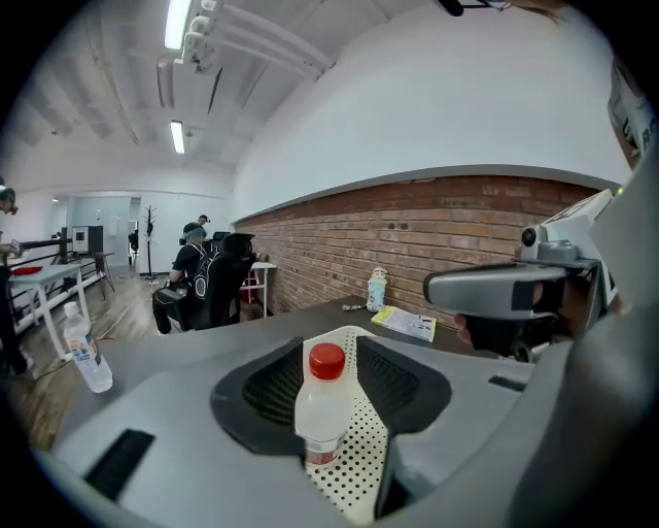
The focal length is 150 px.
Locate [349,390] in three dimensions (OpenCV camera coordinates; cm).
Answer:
(4.4, 30.2, 30.5)

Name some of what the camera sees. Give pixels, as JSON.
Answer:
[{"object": "bottle", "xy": [321, 414]}]

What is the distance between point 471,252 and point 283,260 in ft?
5.35

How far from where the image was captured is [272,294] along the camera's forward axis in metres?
1.97

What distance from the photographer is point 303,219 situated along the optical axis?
141.0 centimetres

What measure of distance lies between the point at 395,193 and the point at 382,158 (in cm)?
19.9

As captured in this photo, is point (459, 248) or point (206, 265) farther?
point (206, 265)

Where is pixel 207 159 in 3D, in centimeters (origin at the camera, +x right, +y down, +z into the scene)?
(-340.3, -283.3, 315.5)

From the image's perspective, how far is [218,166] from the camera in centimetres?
343.0

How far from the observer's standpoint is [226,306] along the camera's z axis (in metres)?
1.05

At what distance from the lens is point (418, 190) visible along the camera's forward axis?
26.87 inches

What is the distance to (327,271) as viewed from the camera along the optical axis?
46.38 inches

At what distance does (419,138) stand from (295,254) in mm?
1334

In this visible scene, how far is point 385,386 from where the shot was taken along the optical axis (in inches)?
2.98

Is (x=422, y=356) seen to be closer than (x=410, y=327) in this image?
Yes

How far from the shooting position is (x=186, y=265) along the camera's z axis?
3.490 ft

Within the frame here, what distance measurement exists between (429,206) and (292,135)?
1.52 m

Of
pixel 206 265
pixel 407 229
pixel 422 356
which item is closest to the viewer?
pixel 422 356
